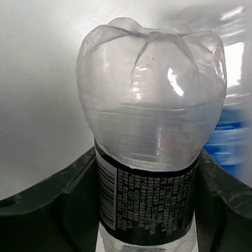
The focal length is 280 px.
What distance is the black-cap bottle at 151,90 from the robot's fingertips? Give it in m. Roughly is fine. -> 0.05 m
